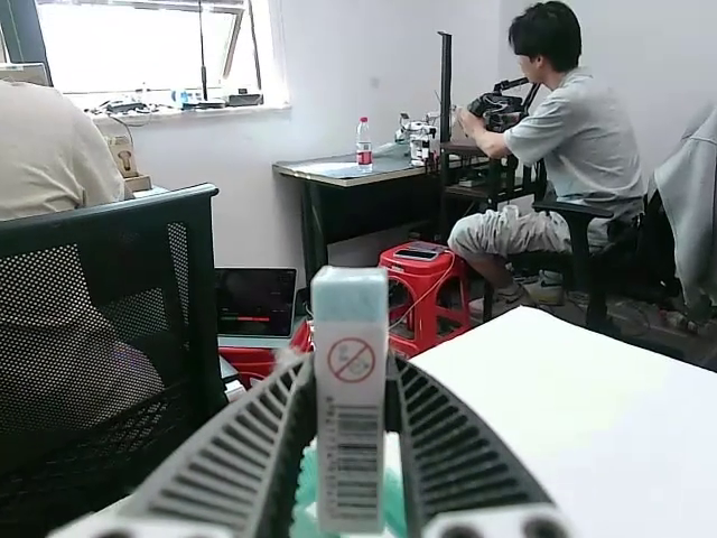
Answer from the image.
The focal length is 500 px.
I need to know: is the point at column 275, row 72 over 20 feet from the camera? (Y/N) N
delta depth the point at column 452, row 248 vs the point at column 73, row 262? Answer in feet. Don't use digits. Five feet
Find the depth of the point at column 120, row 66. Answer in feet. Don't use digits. Seven feet
